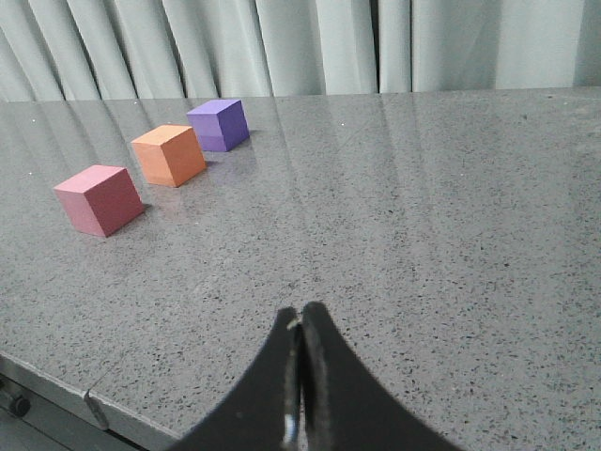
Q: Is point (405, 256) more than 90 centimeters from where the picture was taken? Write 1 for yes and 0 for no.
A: 0
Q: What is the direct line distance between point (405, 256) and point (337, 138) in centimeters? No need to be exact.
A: approx 28 centimeters
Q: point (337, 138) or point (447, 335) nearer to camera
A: That would be point (447, 335).
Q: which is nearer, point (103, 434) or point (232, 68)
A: That's point (103, 434).
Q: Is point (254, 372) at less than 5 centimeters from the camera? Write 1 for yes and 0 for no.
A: 0
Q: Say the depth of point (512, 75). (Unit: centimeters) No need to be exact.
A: Looks like 64 centimeters.
